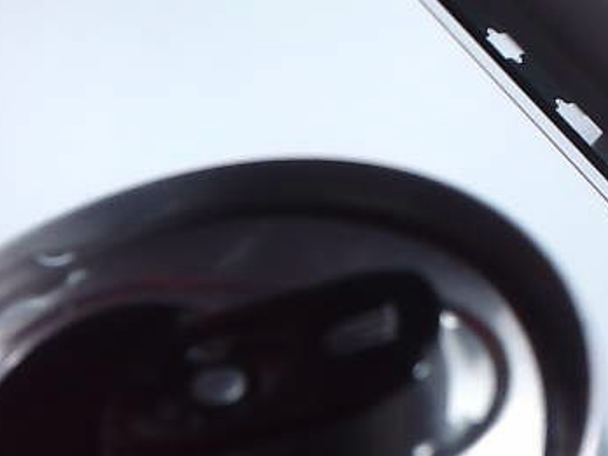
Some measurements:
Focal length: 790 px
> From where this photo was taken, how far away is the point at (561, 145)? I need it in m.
0.456 m
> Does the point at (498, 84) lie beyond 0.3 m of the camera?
yep
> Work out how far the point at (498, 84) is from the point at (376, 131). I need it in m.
0.118 m
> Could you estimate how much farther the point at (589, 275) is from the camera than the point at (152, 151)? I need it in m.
0.059 m
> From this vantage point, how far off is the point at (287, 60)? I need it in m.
0.407 m
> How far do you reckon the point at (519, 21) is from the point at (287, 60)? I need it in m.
0.208 m
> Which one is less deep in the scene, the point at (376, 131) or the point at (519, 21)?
the point at (376, 131)
